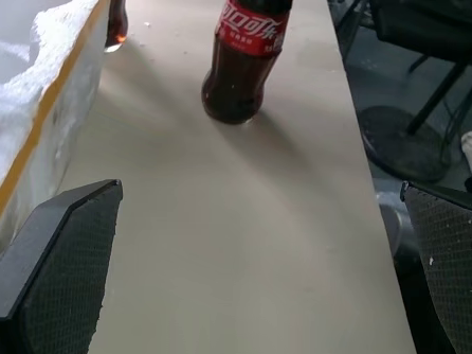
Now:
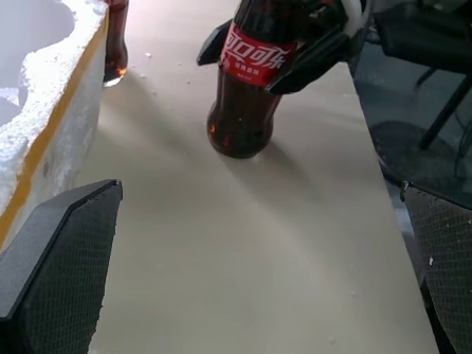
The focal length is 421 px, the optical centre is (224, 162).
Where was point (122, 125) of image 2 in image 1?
[121, 88]
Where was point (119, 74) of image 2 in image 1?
[118, 41]
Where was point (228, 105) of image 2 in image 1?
[222, 73]
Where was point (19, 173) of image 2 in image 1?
[34, 116]
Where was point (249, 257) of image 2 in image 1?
[236, 212]
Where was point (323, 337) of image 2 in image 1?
[300, 283]
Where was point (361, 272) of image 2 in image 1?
[338, 230]
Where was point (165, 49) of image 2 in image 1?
[163, 19]
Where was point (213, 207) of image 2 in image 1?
[204, 166]
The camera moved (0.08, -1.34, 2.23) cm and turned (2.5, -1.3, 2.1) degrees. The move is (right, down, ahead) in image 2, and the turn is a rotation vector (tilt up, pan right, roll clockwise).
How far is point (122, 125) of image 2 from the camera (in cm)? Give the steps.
Same point in image 1: (121, 88)
Lens distortion: small
Corrected for the turn = (121, 88) rotated by (-2.5, 1.3, -2.1) degrees = (129, 111)
Shift in y = 111 - 125 = -14 px
Pixels from centre = 111 - 162 = -51 px
Depth = (focal length · move down - pixels from centre · move ahead) / shift = (421 · (-1.34) - (-51) · 2.23) / (-14) = (-564.14 - (-113.73)) / (-14) = -450.41 / (-14) = 32.2 cm
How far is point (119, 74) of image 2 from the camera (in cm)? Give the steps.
Same point in image 1: (118, 41)
Lens distortion: small
Corrected for the turn = (118, 41) rotated by (-2.5, 1.3, -2.1) degrees = (125, 65)
Shift in y = 65 - 74 = -9 px, too small to triangulate
Estimated depth ≈ 35.8 cm
